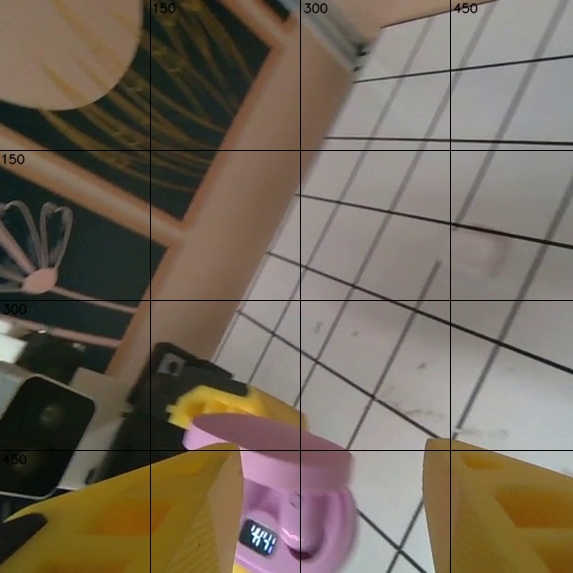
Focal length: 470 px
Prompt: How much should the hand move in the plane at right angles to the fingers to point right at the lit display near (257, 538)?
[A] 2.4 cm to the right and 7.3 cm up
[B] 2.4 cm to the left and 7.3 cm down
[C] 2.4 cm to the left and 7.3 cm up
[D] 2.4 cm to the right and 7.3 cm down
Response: B

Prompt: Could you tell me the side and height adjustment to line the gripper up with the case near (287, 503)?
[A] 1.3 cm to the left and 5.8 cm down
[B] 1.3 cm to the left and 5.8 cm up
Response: A

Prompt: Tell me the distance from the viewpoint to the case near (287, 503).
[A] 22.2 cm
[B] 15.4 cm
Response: B

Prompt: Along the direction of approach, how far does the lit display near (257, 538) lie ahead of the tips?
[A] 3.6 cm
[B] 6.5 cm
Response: A

